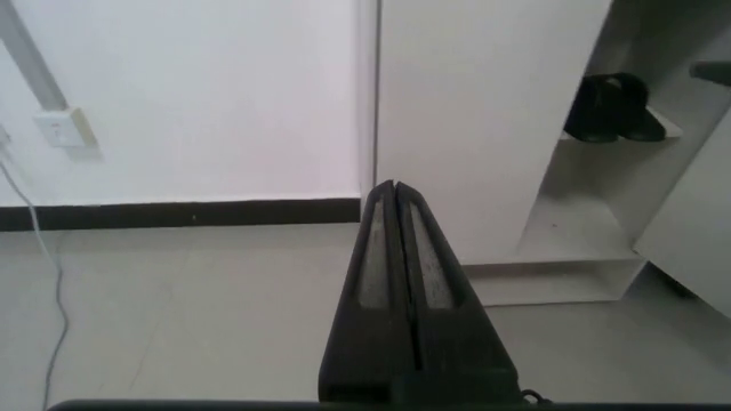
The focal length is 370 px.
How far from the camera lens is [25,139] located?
786 mm

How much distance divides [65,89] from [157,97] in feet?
0.564

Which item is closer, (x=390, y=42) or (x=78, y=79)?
(x=390, y=42)

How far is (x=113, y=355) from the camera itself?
714 millimetres

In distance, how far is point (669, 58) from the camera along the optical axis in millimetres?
642

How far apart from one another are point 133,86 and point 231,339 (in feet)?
1.791

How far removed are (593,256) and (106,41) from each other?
1.026 metres

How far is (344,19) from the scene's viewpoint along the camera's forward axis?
0.691 meters

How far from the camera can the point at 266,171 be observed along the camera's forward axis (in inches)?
34.60

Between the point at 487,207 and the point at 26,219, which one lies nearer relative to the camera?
the point at 487,207

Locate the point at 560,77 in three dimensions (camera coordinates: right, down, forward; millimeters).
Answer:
(262, -178, 484)

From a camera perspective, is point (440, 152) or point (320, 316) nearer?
point (440, 152)

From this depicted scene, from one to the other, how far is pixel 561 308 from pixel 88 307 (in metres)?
1.037

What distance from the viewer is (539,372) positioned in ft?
2.379

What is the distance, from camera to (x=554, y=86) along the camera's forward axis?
0.493 m

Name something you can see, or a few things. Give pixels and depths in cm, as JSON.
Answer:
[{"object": "dark skirting strip", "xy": [195, 214], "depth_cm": 92.0}]

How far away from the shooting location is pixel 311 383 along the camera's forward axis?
0.681 m

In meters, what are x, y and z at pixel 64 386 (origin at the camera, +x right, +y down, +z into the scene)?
(-0.543, 0.320, 0.672)
